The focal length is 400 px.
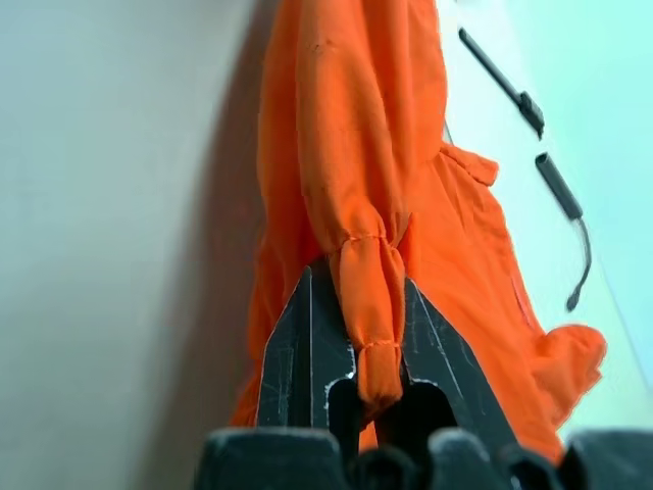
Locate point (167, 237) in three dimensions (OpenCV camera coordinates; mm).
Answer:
(-65, -3, 170)

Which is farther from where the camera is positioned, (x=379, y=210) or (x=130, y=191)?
(x=130, y=191)

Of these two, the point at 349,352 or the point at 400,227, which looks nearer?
the point at 349,352

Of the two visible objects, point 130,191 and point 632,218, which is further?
point 632,218

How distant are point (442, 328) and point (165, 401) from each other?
0.390 ft

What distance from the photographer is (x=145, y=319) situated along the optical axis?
0.153 metres

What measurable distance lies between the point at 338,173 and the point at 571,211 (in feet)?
1.769

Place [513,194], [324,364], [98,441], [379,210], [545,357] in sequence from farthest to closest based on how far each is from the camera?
[513,194], [545,357], [98,441], [379,210], [324,364]

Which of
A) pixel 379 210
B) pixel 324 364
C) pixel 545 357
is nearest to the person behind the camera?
pixel 324 364

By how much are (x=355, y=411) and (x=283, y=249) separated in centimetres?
5.9

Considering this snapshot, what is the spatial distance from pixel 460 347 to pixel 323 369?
0.024m

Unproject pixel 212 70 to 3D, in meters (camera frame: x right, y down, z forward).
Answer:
(-0.058, -0.092, 0.214)

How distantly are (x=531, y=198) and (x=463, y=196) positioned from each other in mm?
213

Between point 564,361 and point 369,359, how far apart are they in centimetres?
31.9

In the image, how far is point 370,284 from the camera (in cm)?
7.0

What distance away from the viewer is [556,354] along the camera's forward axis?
31.3 cm

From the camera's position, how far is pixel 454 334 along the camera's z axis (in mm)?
70

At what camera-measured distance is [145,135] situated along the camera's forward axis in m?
0.178

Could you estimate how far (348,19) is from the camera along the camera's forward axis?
0.351ft

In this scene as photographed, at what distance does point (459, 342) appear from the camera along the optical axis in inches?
2.71

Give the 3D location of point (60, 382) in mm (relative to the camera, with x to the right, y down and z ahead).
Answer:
(-84, 44, 128)

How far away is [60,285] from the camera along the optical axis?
137mm

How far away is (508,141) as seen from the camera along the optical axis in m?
0.474
